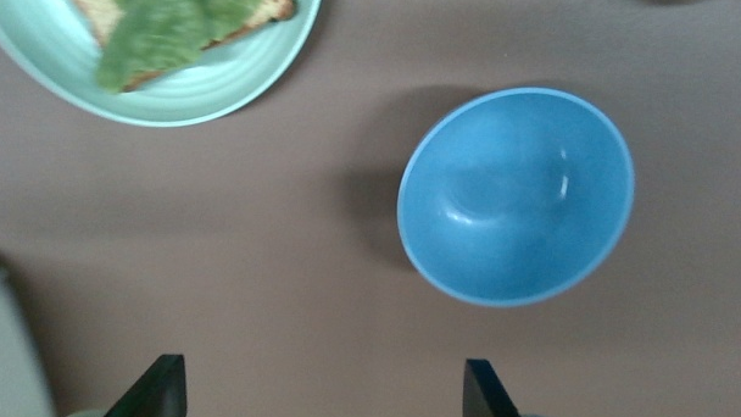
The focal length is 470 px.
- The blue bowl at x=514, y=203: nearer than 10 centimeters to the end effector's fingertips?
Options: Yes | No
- No
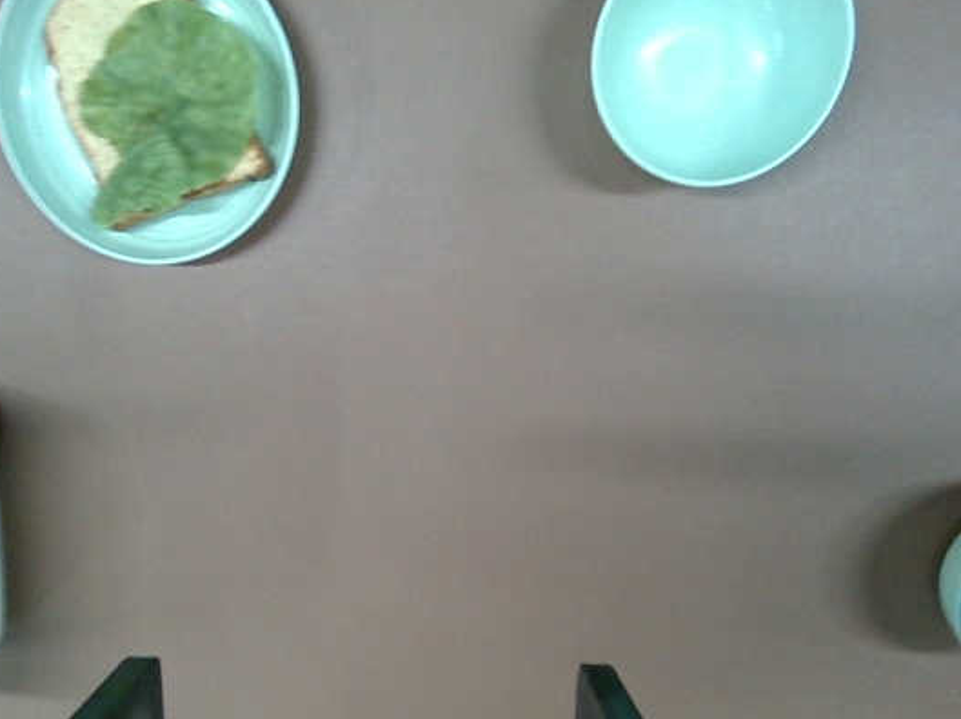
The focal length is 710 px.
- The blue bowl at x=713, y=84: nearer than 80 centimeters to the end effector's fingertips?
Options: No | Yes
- Yes
